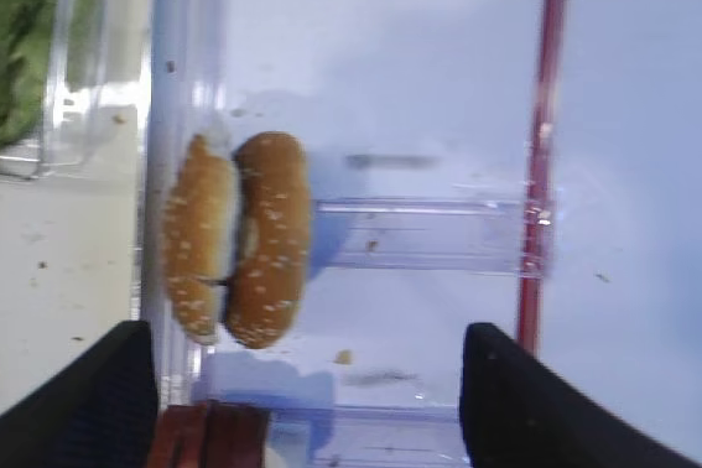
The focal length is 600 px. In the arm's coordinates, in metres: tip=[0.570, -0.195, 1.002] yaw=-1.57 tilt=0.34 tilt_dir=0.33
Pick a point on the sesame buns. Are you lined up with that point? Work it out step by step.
Sesame buns: at (276, 233)
Where the gripper would land: (347, 244)
Error right in the image: about -0.023 m
Error up in the image: about 0.015 m
Image right, in the arm's axes = (cos(yaw), sin(yaw)) = (cos(-1.57), sin(-1.57)) = (0.001, -1.000)
Image up, in the arm's axes = (-sin(yaw), cos(yaw)) = (1.000, 0.001)
Move = error right * image right + error up * image up = -0.023 * (0.001, -1.000) + 0.015 * (1.000, 0.001) = (0.015, 0.023) m
Goal = tip + move = (0.570, -0.195) + (0.015, 0.023) = (0.585, -0.172) m
Length of the move = sqrt(0.015^2 + 0.023^2) = 0.027 m
Lined up (within 0.02 m)? 0.027 >= 0.02, so no
